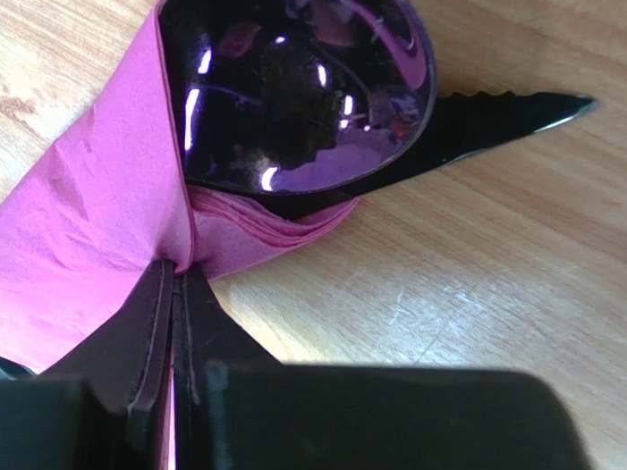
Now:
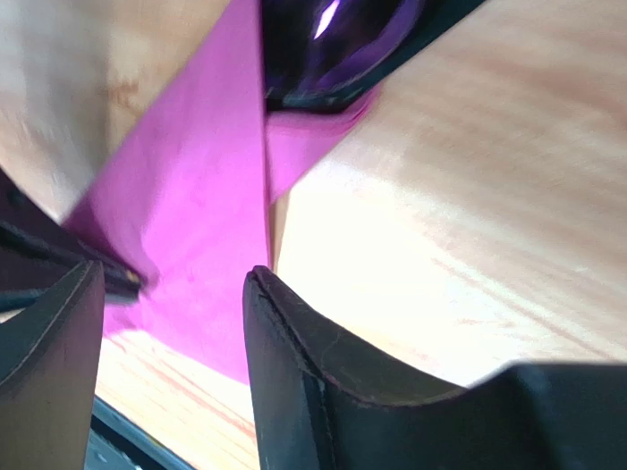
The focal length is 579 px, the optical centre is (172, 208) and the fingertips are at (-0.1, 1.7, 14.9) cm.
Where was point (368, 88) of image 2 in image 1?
[347, 196]
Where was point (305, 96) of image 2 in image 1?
[247, 184]
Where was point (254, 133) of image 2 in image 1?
[174, 208]
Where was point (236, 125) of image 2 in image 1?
[149, 197]
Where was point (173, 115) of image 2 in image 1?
[74, 168]
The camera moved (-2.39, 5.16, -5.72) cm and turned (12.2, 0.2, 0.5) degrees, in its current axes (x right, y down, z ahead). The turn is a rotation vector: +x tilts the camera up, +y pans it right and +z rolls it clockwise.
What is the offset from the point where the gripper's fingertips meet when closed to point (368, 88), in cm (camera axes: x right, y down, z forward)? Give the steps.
Match in image 1: (347, 196)
Lens distortion: small
With the camera's turn undone = (347, 196) rotated by (-12.2, -0.2, -0.5) degrees = (348, 319)
Parallax in y = 319 - 88 = 231 px
Pixels from centre = 319 - 208 = 111 px
Depth = (focal length * move down - pixels from centre * move ahead) / parallax = (579 * 5.16 - 111 * (-5.72)) / 231 = (2987.64 - (-634.92)) / 231 = 3622.56 / 231 = 15.7 cm
Right of the camera = (x - centre x) * depth / focal length = (368 - 172) * 15.7 / 579 = 5.3 cm
Down from the camera = (y - centre y) * depth / focal length = (88 - 208) * 15.7 / 579 = -3.3 cm
From the fingertips = (right, down, depth) - fingertips = (5.3, -3.3, 15.7) - (-0.1, 1.7, 14.9) = (5.4, -5.0, 0.8) cm
Would closing now pinch that exact spot? no
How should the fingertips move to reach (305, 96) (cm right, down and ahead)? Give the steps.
Match in image 1: (247, 184)
Lens distortion: small
With the camera's turn undone = (247, 184) rotated by (-12.2, -0.2, -0.5) degrees = (246, 308)
Parallax in y = 308 - 96 = 212 px
Pixels from centre = 308 - 208 = 100 px
Depth = (focal length * move down - pixels from centre * move ahead) / parallax = (579 * 5.16 - 100 * (-5.72)) / 212 = (2987.64 - (-572)) / 212 = 3559.64 / 212 = 16.8 cm
Right of the camera = (x - centre x) * depth / focal length = (305 - 172) * 16.8 / 579 = 3.9 cm
Down from the camera = (y - centre y) * depth / focal length = (96 - 208) * 16.8 / 579 = -3.2 cm
From the fingertips = (right, down, depth) - fingertips = (3.9, -3.2, 16.8) - (-0.1, 1.7, 14.9) = (4.0, -4.9, 1.9) cm
Would closing now pinch that exact spot? no
